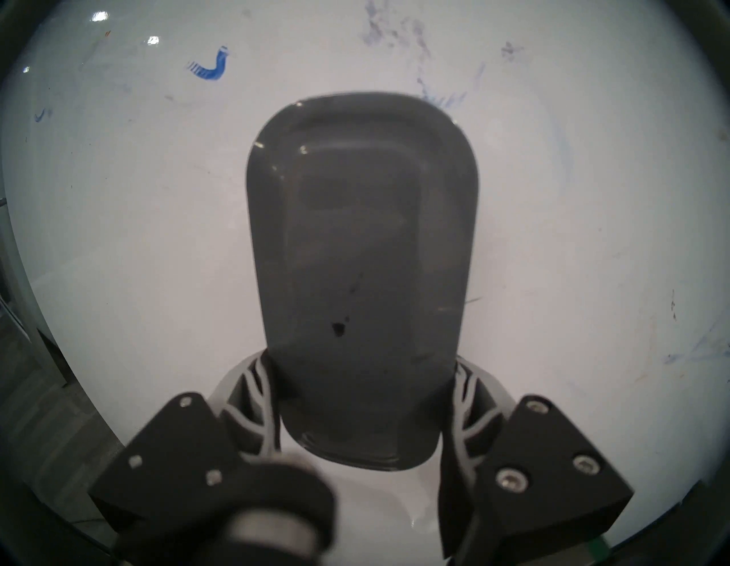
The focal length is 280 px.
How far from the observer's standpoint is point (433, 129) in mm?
62

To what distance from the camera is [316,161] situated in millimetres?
66

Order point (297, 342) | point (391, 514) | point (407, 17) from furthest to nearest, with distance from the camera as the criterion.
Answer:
point (391, 514) → point (297, 342) → point (407, 17)

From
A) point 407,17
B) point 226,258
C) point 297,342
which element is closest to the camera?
point 407,17

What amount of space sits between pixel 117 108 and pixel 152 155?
0.03 m

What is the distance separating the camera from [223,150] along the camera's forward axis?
0.304 ft

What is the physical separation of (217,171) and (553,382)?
6.00 inches

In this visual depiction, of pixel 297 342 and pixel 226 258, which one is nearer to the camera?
pixel 297 342

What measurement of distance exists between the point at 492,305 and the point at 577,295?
0.091 feet

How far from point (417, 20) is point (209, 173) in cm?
8.5

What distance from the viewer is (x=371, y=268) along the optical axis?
7.4 centimetres

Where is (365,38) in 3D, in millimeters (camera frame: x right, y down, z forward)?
(1, -64, 67)

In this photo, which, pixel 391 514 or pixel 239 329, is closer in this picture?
pixel 239 329

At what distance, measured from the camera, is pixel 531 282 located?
0.281 ft

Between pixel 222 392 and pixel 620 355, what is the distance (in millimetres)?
140

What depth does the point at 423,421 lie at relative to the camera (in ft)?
0.29

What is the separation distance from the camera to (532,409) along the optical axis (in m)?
0.07

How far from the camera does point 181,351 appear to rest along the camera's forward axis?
159 millimetres

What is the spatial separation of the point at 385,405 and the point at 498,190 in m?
0.07

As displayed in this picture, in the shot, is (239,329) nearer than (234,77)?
No

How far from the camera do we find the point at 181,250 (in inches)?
4.74

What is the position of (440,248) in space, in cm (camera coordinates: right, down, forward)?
(2.0, -0.7, 7.0)

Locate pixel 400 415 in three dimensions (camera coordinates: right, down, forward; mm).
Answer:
(13, 46, 89)
